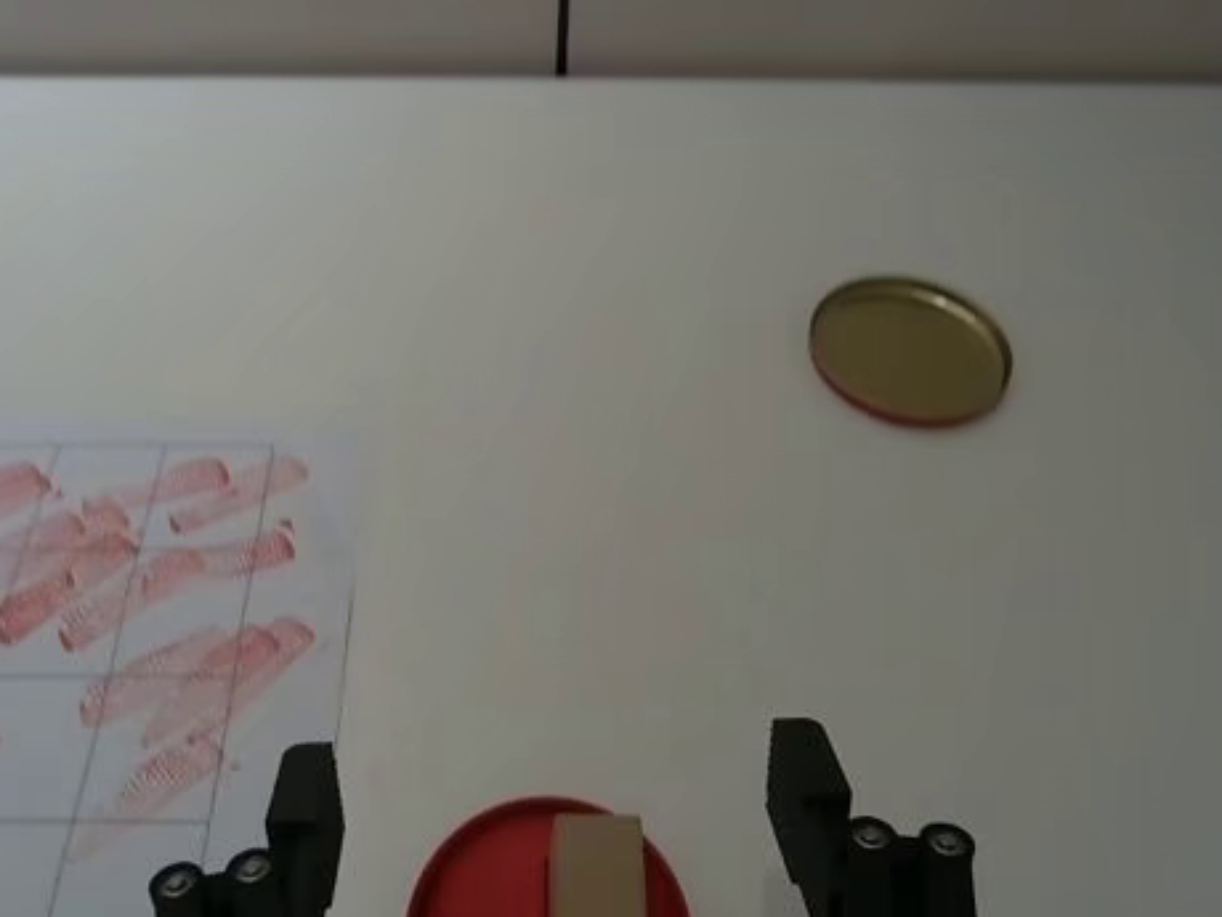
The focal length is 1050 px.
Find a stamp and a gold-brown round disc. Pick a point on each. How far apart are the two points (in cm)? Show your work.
Stamp: at (593, 894), depth: about 21.8 cm
Gold-brown round disc: at (912, 352), depth: about 34.0 cm
Offset in the image plane: about 17.2 cm
Depth offset = 34.0 - 21.8 = 12.2 cm
Total distance = sqrt(offset in the image plane^2 + depth offset^2) = sqrt(17.2^2 + 12.2^2) = 21.1 cm
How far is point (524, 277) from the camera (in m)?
0.36
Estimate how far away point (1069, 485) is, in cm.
31.5
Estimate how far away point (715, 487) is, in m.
0.31
